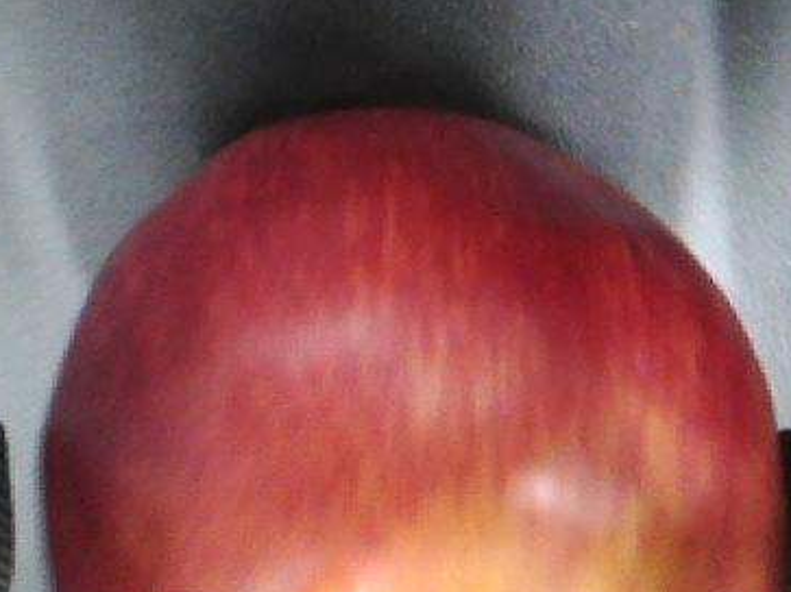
To center the apple on the tool axis, the gripper moves 0.1 cm right and 2.1 cm up.
The range from the camera to the apple is 9.1 cm.
